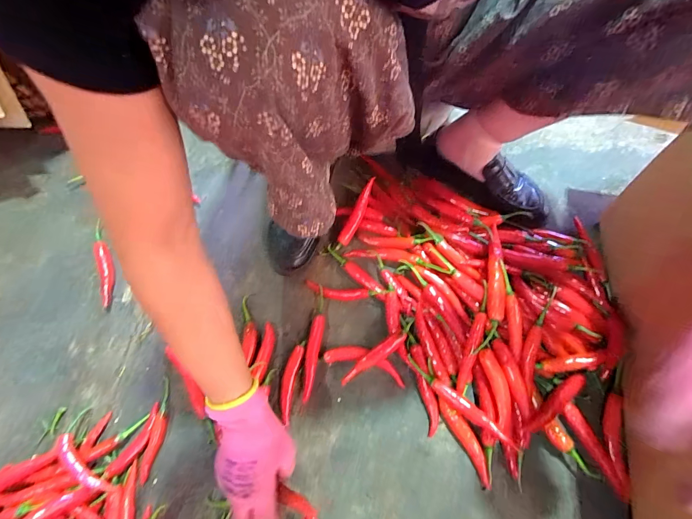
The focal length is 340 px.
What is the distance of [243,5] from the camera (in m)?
0.160

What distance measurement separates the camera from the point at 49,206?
64.5 centimetres

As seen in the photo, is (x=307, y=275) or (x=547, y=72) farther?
(x=307, y=275)

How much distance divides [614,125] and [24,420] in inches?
43.58

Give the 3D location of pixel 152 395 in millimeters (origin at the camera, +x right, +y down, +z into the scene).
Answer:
(-293, 206, 518)

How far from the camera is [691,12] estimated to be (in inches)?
10.70

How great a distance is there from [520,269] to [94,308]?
68.3 centimetres

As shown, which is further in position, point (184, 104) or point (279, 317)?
point (279, 317)

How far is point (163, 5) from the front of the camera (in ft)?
0.548

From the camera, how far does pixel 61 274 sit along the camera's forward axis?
0.596m

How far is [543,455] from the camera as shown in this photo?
0.460 meters

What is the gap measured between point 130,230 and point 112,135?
3.13 inches

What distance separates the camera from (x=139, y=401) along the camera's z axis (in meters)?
0.515

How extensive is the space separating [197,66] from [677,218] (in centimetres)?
49.6

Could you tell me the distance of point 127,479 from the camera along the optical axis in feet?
1.529

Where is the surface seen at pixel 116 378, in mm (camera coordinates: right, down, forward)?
(-354, 183, 528)

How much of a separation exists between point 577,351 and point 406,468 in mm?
293

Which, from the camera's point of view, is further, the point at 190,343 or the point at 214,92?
the point at 190,343

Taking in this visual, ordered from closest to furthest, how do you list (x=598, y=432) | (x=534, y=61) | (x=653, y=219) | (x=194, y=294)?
(x=194, y=294), (x=534, y=61), (x=653, y=219), (x=598, y=432)

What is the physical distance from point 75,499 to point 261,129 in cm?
53.5

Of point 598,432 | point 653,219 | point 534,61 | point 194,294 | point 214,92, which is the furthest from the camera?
point 598,432

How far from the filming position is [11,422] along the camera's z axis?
0.510 meters

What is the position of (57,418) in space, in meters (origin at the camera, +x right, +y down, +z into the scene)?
(-0.429, 0.237, 0.509)
